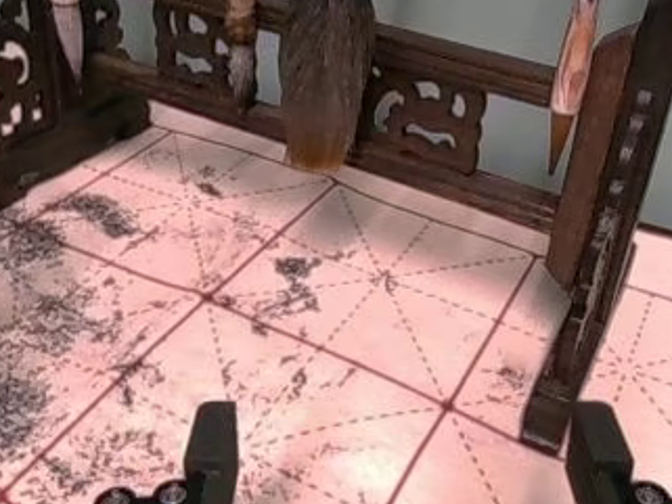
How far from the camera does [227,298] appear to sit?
32.6 centimetres

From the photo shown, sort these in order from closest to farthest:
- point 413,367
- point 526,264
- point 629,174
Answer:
1. point 629,174
2. point 413,367
3. point 526,264

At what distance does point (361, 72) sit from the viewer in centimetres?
27.3

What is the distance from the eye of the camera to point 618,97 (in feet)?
0.802

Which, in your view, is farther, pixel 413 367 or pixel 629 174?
pixel 413 367

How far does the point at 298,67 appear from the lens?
0.268m

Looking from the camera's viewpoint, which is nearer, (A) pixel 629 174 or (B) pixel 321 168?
(A) pixel 629 174

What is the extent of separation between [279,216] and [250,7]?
0.106m

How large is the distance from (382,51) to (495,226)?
0.396 feet

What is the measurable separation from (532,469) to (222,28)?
194mm

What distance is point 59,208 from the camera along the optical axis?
14.57 inches

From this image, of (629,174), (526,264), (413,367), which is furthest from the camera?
(526,264)

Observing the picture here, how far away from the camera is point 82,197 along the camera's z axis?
376mm

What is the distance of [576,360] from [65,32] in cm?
23.4

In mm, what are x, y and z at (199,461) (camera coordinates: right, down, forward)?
(-24, 36, 149)

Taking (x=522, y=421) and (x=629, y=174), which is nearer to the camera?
(x=629, y=174)

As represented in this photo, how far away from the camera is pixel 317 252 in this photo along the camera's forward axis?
1.152 ft

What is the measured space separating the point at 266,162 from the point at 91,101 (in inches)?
3.45

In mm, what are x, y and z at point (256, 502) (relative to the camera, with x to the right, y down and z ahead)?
(-23, 74, 254)

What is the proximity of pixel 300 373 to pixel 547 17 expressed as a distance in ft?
0.625

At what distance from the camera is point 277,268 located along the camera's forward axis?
1.119ft

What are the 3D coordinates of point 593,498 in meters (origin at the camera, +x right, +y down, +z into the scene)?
(0.046, 0.043, 0.149)

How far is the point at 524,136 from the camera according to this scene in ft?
1.250
